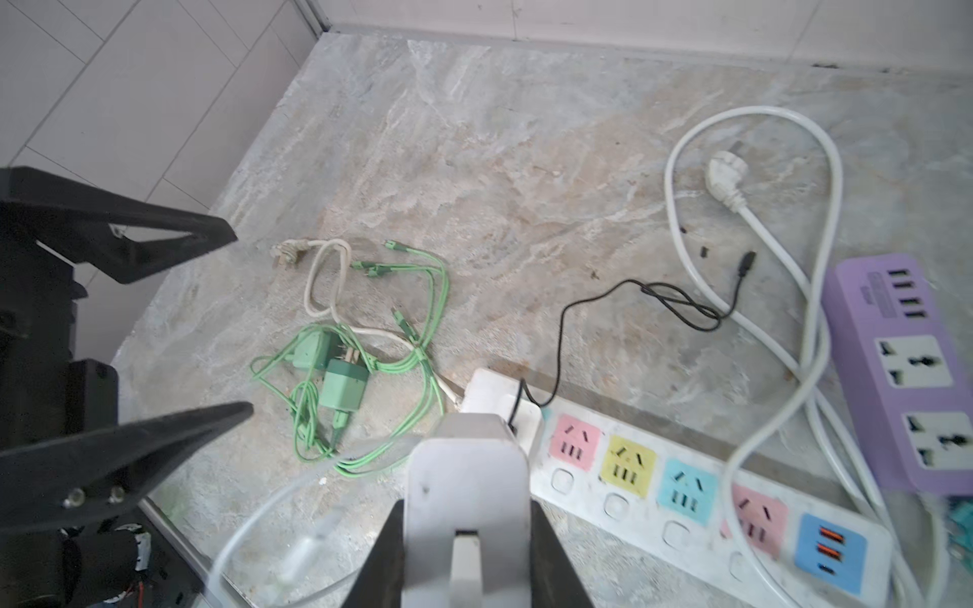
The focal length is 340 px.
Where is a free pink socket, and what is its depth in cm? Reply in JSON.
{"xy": [575, 435], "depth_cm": 28.6}
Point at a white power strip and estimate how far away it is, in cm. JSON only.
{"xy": [657, 505], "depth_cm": 25.6}
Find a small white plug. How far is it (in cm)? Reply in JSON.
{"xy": [727, 167], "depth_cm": 32.2}
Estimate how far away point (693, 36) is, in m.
0.406
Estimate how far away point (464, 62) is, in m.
0.496
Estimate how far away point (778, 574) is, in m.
0.227
